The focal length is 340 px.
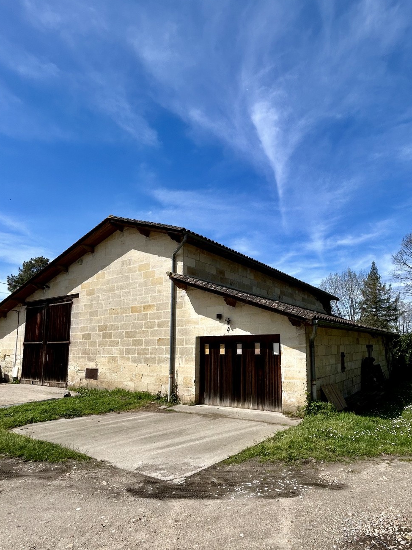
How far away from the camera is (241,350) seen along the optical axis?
30.5ft

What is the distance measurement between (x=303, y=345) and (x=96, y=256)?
31.6 feet

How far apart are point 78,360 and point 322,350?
381 inches

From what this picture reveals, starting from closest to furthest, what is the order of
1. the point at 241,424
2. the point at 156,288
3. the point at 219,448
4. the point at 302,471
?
the point at 302,471 < the point at 219,448 < the point at 241,424 < the point at 156,288

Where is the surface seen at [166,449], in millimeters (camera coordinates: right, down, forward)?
(-682, 3141, 5909)

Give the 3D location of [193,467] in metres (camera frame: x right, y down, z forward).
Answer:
(-0.18, 2.95, 4.97)

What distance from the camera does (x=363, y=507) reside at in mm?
3381

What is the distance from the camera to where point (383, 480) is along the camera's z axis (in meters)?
4.09

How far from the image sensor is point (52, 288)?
1610 centimetres

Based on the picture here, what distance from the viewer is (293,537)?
9.59ft

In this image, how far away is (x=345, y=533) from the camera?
2916mm

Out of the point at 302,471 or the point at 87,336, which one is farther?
the point at 87,336

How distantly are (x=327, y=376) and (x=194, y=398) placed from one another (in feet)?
12.9

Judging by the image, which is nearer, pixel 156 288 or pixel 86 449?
pixel 86 449

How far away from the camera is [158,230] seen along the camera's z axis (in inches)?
465

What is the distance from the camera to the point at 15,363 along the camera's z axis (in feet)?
56.7

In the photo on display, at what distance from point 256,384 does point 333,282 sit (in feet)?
111

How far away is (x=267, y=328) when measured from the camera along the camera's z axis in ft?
28.4

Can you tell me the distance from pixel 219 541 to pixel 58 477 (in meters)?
2.98

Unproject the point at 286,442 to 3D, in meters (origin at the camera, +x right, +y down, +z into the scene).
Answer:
(1.43, 3.00, 5.66)

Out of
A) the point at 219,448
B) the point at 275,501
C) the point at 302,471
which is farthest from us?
the point at 219,448

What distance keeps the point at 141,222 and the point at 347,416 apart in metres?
8.73

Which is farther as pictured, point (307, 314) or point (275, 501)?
point (307, 314)
